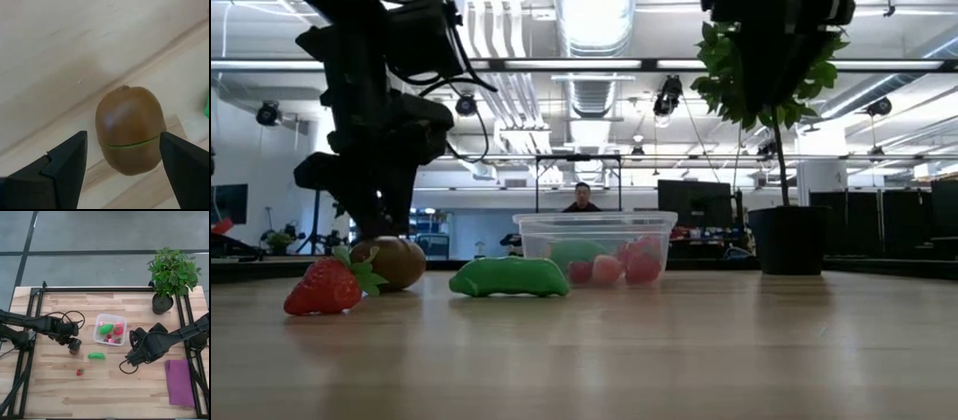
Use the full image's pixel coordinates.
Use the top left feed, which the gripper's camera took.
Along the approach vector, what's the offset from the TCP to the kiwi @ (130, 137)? 2.3 cm
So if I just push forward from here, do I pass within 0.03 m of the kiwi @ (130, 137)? Yes
